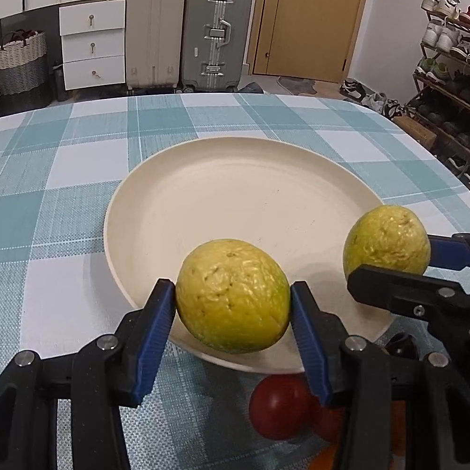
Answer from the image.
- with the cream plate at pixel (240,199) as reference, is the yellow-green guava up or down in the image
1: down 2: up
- 1
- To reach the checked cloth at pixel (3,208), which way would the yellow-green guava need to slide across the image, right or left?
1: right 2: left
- 2
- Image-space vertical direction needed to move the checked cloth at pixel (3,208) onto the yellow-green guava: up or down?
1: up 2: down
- 2
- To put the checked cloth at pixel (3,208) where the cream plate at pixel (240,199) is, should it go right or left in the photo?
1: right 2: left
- 1
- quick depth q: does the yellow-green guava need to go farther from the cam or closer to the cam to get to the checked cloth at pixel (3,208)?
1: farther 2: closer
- 1
